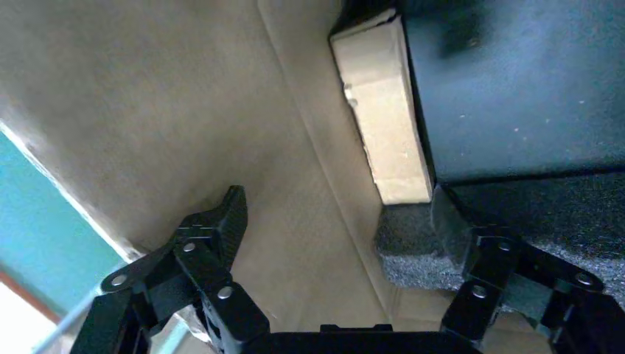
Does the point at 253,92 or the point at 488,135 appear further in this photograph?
the point at 488,135

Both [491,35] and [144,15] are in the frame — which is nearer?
[144,15]

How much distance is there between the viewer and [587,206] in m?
0.250

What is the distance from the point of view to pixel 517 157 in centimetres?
28.2

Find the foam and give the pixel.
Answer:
[421,251]

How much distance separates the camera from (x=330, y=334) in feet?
0.241

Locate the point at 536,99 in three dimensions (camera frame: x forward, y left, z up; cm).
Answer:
(24.8, -17.4, 6.4)

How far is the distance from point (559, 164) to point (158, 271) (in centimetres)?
31.5

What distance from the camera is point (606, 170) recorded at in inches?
10.38

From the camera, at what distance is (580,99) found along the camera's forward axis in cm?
23.9

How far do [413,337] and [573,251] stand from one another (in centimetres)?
23.4

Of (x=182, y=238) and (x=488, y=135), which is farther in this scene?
(x=488, y=135)

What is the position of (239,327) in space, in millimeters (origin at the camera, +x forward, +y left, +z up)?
(77, 18, -35)

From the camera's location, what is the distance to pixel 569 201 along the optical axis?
0.260 metres

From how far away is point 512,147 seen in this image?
0.911 ft

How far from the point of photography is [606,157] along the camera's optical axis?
0.258 meters

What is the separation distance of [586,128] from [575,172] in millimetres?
43

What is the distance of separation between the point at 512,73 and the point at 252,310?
0.258 metres
